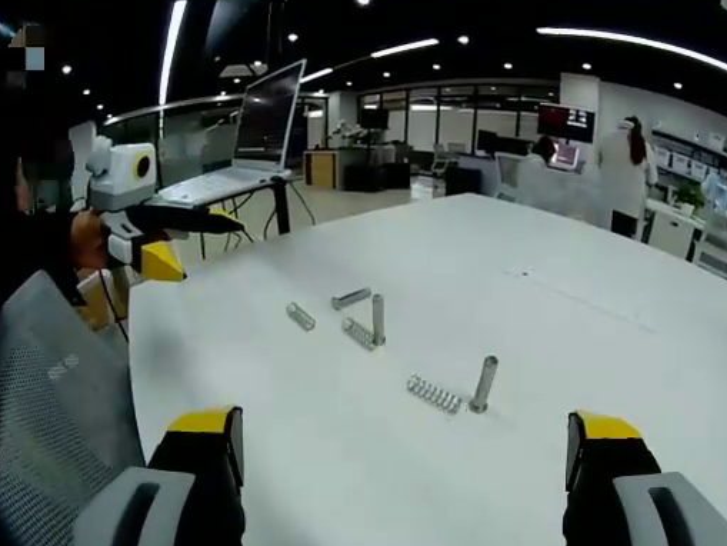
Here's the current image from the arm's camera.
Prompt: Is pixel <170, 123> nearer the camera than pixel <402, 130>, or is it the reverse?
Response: Pixel <170, 123>.

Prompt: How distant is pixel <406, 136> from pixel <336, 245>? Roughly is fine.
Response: Approximately 6.1 m.

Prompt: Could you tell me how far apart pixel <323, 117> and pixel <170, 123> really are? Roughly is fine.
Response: Approximately 3.2 m.

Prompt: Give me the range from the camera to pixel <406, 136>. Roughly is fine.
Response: Approximately 5.9 m.

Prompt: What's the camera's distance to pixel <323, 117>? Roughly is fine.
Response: Approximately 5.7 m.

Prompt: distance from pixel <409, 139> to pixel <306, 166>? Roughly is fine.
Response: Approximately 2.3 m.

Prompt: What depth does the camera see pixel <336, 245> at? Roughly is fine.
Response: Approximately 0.6 m.

